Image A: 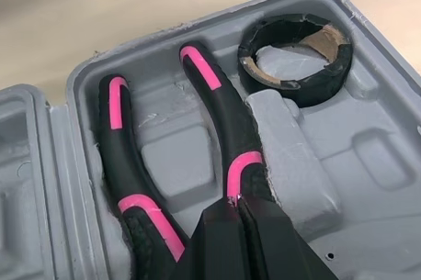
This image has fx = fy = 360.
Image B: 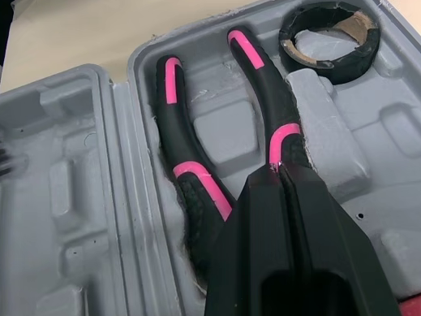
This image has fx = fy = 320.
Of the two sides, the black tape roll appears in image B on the right.
